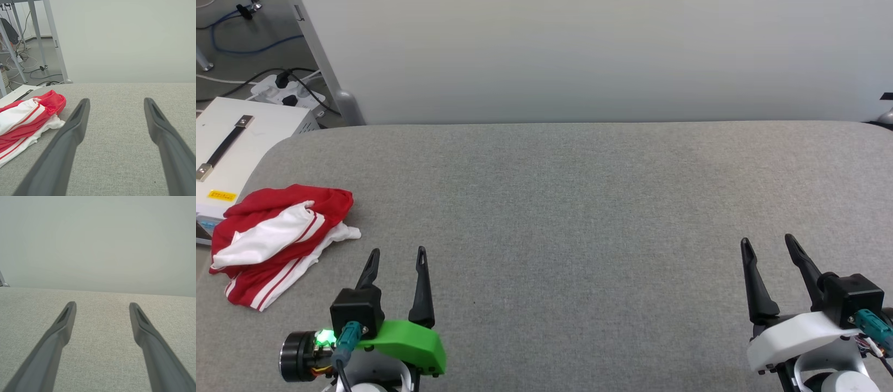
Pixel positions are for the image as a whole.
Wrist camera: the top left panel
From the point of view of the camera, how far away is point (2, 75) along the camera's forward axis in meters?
1.253

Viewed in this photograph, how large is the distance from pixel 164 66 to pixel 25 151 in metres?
0.614

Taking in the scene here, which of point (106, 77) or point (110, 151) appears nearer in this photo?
point (110, 151)

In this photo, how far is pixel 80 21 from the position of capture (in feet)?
1.911

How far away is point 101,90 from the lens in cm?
43.2

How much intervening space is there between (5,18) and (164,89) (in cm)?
272.2

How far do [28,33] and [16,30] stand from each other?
0.426 metres

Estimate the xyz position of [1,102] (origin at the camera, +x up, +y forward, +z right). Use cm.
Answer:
(-2.3, 80.0, -53.1)

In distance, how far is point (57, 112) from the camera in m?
0.322

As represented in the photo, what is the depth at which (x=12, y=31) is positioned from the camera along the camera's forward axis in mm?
2118

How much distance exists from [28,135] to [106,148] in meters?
0.153

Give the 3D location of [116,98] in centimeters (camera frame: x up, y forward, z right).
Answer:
(-0.1, 38.0, 5.2)

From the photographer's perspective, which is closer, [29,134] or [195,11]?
[29,134]

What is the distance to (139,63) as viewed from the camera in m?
0.633

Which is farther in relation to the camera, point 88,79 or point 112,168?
point 88,79

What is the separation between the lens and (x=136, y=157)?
0.235m

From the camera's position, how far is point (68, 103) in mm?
388
